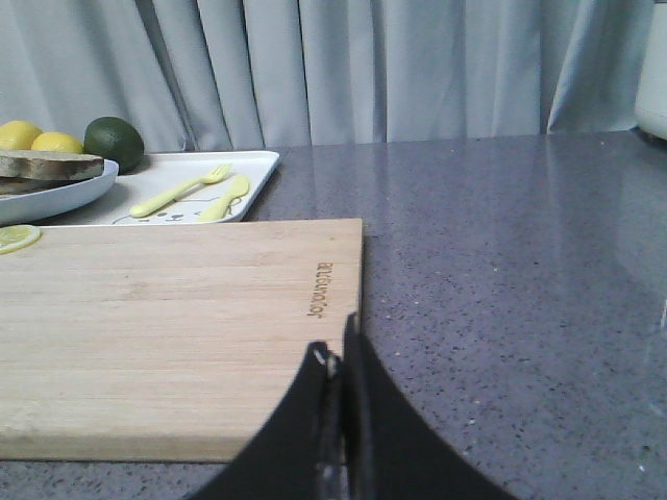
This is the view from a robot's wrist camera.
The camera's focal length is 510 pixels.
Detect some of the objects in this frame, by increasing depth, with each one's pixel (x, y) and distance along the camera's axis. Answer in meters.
1. wooden cutting board: [118, 343]; 0.274 m
2. white plate: [32, 206]; 0.447 m
3. bread: [44, 166]; 0.469 m
4. yellow-green plastic fork: [216, 175]; 0.601 m
5. yellow lemon: [56, 142]; 0.632 m
6. white tray: [156, 173]; 0.647 m
7. gray curtain: [189, 74]; 0.734 m

